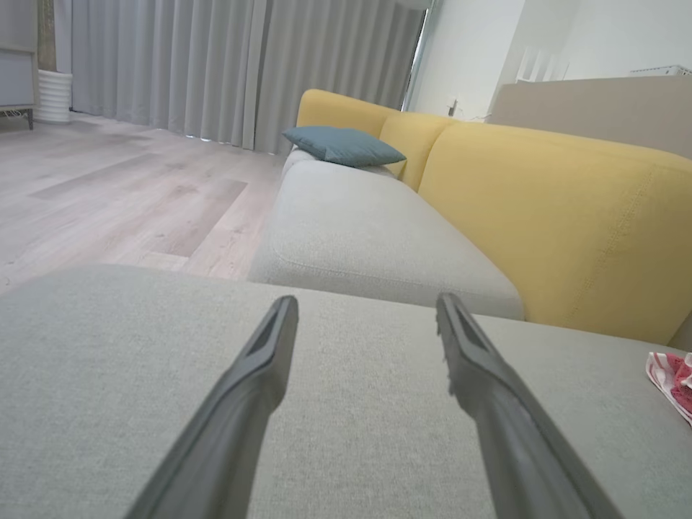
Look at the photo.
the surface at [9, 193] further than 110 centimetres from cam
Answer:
yes
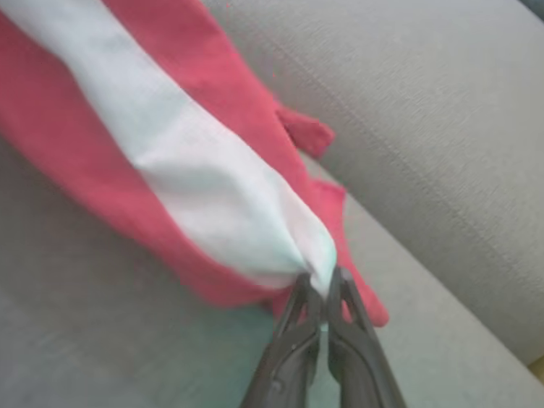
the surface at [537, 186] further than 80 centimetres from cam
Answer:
no
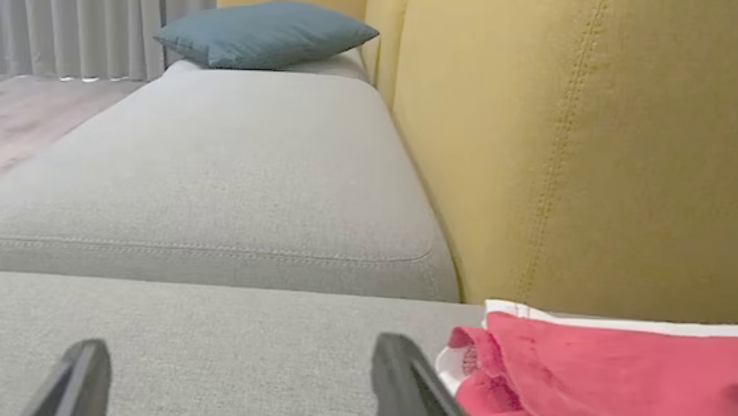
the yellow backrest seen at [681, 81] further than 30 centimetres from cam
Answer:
yes
